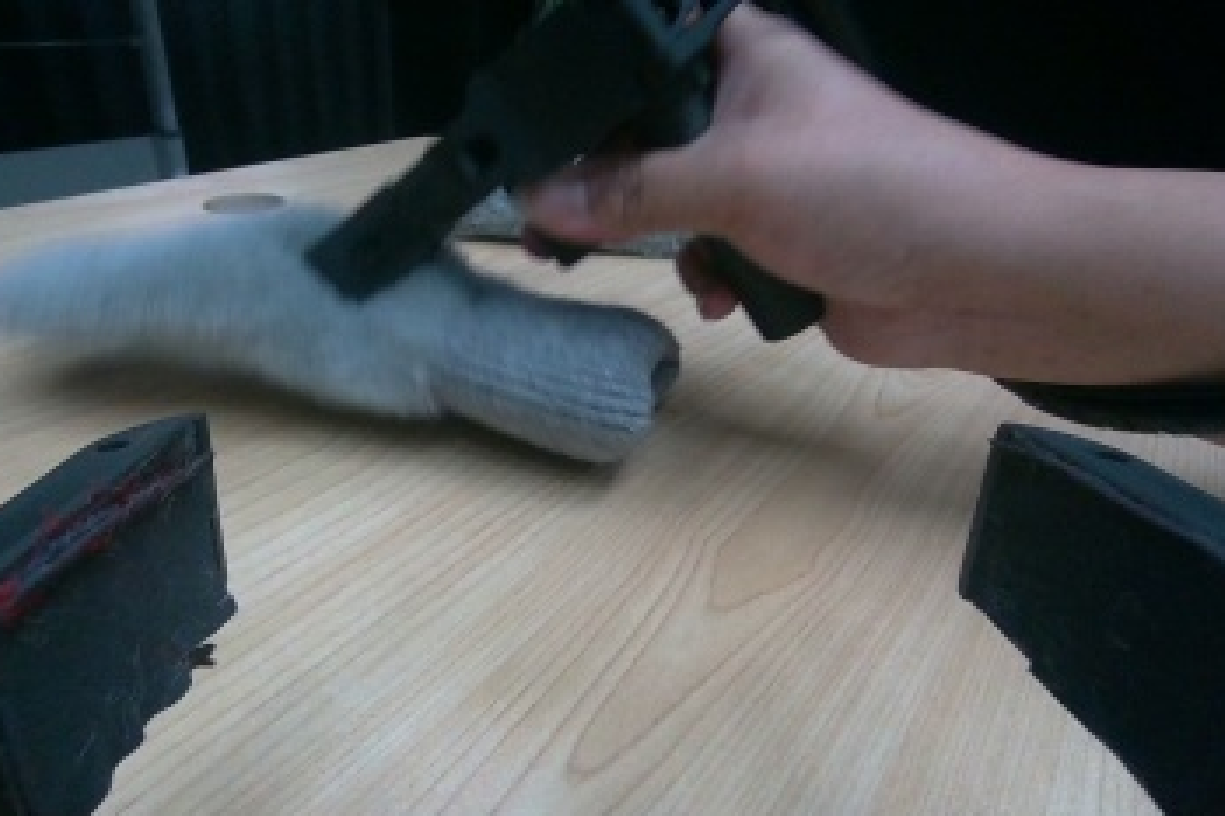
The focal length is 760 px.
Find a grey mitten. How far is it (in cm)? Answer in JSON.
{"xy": [204, 292], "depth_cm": 23.5}
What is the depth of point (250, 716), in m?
0.155
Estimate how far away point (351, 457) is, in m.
0.239
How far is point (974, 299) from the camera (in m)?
0.185
